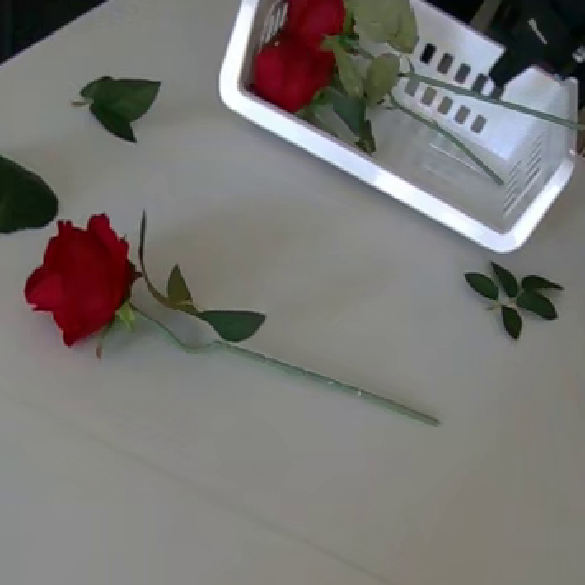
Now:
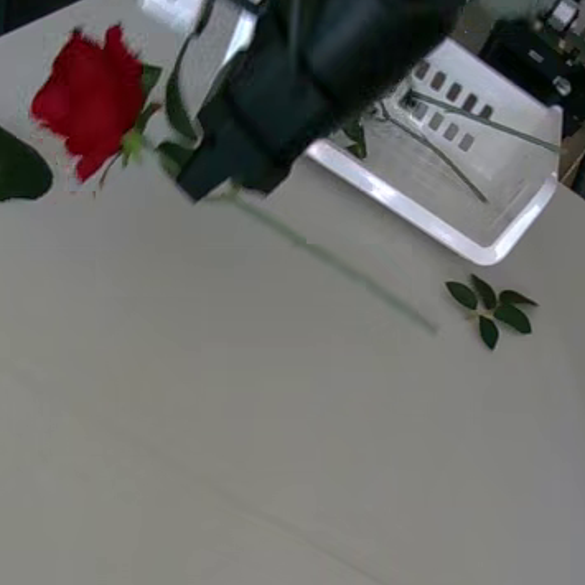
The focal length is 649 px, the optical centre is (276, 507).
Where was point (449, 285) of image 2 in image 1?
[467, 277]
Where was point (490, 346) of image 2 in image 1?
[514, 337]
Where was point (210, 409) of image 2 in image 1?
[227, 427]
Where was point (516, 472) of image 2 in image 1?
[548, 466]
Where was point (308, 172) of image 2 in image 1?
[317, 170]
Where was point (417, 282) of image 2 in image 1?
[435, 276]
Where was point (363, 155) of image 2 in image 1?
[371, 149]
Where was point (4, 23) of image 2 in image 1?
[10, 42]
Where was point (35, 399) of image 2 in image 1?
[52, 432]
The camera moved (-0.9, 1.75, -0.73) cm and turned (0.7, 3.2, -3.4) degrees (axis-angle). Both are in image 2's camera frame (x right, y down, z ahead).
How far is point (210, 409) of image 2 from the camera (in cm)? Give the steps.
Same point in image 1: (227, 427)
Lens distortion: small
Corrected for the turn = (227, 427) rotated by (-0.7, -3.2, 3.4) degrees = (195, 431)
Parallax in y = 431 - 409 = 22 px
Pixels from centre = 431 - 507 = -76 px
Depth = (focal length * move down - pixels from centre * move ahead) / parallax = (649 * 1.75 - (-76) * (-0.73)) / 22 = (1135.75 - 55.48) / 22 = 1080.27 / 22 = 49.1 cm
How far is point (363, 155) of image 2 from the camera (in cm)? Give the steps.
Same point in image 1: (371, 149)
Lens distortion: small
Corrected for the turn = (371, 149) rotated by (-0.7, -3.2, 3.4) degrees = (354, 167)
Parallax in y = 167 - 155 = 12 px
Pixels from centre = 167 - 507 = -340 px
Depth = (focal length * move down - pixels from centre * move ahead) / parallax = (649 * 1.75 - (-340) * (-0.73)) / 12 = (1135.75 - 248.2) / 12 = 887.55 / 12 = 74.0 cm
